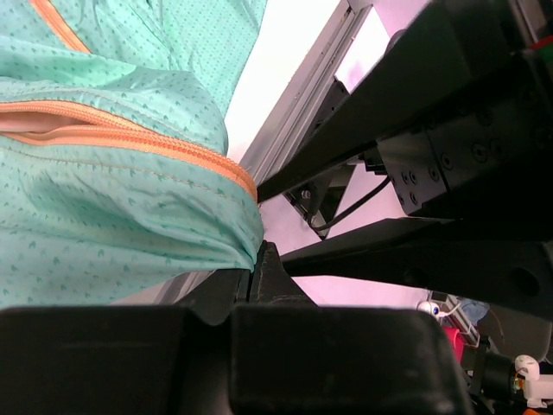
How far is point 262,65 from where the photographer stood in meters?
0.399

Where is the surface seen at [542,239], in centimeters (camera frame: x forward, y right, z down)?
(7.6, 6.2, 0.7)

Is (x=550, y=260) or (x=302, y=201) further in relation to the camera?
(x=302, y=201)

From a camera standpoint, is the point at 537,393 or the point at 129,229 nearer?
the point at 129,229

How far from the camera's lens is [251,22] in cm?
37.9

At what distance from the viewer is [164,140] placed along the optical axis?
0.383 ft

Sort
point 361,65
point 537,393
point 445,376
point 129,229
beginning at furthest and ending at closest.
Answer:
1. point 537,393
2. point 361,65
3. point 129,229
4. point 445,376

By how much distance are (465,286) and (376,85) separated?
6.4cm

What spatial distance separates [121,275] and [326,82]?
16.70 inches

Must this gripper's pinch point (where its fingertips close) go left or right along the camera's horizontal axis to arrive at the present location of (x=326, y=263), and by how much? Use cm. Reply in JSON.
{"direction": "right", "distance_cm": 2.7}

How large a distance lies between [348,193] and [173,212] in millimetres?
430

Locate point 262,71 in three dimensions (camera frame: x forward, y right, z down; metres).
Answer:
(0.399, -0.009, -0.164)

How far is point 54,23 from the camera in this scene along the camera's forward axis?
0.230m

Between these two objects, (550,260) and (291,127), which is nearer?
(550,260)

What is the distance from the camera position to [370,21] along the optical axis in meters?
0.559

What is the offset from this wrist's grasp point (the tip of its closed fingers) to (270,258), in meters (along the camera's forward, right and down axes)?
(-0.031, 0.006, 0.000)

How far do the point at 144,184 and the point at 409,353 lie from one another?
10.3cm

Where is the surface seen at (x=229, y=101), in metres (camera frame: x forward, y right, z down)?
(0.359, -0.043, -0.116)

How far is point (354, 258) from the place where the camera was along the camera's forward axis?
0.125m

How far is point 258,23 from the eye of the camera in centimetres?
38.7

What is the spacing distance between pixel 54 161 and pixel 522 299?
0.158m

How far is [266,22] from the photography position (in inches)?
15.93

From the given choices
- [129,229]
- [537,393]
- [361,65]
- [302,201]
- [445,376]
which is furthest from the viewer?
[537,393]

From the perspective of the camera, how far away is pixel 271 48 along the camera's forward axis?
1.344 feet

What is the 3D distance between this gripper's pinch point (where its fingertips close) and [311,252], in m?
0.024

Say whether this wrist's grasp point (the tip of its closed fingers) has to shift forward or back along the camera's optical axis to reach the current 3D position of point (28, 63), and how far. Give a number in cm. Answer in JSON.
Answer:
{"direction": "forward", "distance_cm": 5.3}

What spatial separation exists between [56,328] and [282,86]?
1.393 feet
